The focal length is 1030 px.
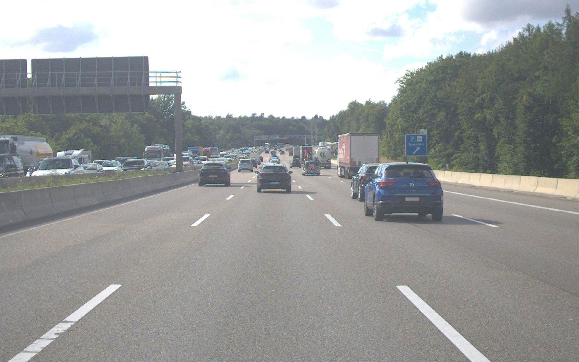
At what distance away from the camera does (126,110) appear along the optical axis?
7982 centimetres

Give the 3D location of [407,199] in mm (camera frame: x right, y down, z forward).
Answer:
(2940, 546, 25266)

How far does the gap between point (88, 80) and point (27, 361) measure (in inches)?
2842

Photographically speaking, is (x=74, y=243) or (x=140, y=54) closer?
(x=74, y=243)

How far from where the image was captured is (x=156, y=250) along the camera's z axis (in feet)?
58.0

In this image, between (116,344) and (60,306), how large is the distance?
7.95 feet

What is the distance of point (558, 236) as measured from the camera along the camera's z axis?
21259mm

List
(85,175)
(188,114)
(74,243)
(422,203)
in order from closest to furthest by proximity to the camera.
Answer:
1. (74,243)
2. (422,203)
3. (85,175)
4. (188,114)

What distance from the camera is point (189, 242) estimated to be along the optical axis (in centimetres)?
1937

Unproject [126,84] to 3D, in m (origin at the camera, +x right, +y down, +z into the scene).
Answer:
(-12.19, -7.00, 78.39)

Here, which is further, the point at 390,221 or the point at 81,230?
the point at 390,221

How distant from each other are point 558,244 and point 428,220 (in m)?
7.55

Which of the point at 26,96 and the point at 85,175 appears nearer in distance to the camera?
the point at 85,175

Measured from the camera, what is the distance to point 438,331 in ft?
30.9

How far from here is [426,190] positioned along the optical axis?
83.1ft

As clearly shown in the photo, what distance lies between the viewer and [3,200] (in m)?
23.7

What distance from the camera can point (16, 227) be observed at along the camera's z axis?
919 inches

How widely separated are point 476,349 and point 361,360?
105 cm

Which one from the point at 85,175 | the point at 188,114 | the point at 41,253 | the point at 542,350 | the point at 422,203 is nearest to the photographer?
the point at 542,350

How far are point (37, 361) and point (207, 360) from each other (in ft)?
4.28

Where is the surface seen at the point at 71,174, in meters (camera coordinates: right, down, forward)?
(-7.84, -0.10, 37.53)

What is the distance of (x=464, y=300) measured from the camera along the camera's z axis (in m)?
11.4

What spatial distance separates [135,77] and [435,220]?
5602cm
